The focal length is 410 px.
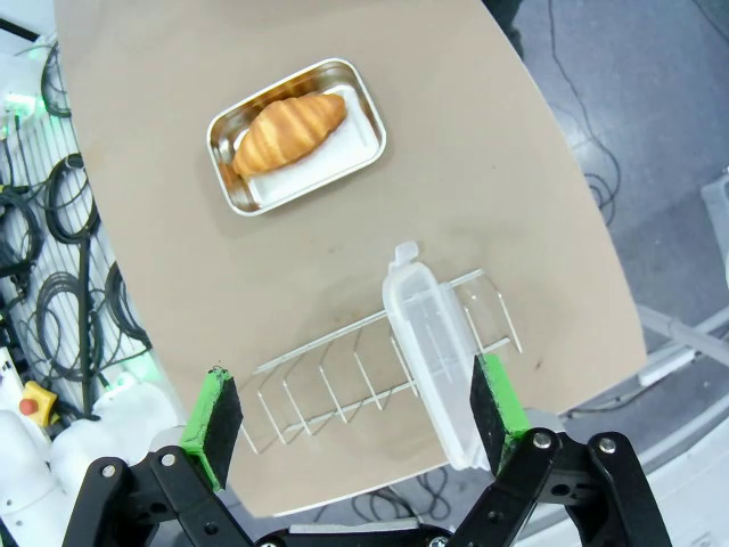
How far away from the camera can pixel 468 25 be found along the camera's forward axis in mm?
425

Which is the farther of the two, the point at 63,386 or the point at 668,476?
the point at 668,476

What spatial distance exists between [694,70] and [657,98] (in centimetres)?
27.8

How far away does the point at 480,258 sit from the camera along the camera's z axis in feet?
1.49

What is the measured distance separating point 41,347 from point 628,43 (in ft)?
6.65

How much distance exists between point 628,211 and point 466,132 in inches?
43.65

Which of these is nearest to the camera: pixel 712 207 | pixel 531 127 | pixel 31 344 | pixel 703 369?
pixel 531 127

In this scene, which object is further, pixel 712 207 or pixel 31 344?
pixel 712 207

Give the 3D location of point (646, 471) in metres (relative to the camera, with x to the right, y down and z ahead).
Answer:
(1.113, 0.749, 1.246)

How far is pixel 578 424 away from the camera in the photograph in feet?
4.29

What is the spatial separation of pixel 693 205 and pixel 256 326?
1.54 metres

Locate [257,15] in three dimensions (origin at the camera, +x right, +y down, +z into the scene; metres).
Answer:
(-0.142, -0.352, 0.457)

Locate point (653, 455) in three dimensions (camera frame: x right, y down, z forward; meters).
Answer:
(1.152, 0.694, 1.266)

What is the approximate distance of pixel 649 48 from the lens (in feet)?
3.65

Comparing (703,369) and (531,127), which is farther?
(703,369)

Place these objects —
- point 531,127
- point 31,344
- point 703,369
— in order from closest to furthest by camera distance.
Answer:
point 531,127, point 31,344, point 703,369

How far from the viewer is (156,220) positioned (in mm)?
508

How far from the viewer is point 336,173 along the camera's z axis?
0.46 metres

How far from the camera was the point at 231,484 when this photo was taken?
538 millimetres

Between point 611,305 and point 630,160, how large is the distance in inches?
42.39

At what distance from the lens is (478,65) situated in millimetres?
430

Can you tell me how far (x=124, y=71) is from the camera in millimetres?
493

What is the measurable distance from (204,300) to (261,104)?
0.26 m
